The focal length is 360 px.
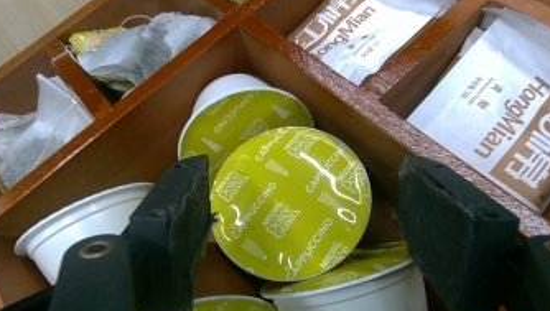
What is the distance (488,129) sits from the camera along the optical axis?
111mm

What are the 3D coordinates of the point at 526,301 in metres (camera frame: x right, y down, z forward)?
(0.041, 0.024, 0.058)

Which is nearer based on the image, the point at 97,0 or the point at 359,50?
the point at 359,50

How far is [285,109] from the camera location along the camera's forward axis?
5.13 inches

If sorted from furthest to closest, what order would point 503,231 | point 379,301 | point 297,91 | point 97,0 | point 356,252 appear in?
1. point 97,0
2. point 297,91
3. point 356,252
4. point 379,301
5. point 503,231

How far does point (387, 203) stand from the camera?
13.5 centimetres

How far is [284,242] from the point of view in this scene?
0.356ft

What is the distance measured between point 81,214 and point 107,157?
0.090ft

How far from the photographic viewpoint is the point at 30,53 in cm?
15.4

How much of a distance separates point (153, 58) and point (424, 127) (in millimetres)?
107

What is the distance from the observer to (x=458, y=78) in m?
0.120

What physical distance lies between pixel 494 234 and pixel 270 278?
0.062 metres

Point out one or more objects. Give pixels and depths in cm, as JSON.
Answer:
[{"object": "yellow-green foil lid", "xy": [292, 201], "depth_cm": 11.4}]

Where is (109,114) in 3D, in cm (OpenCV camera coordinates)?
(-6.1, -1.5, 13.1)

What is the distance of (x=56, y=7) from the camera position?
25.2 centimetres

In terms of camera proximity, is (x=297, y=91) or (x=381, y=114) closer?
(x=381, y=114)

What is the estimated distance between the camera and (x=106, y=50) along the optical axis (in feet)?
0.469
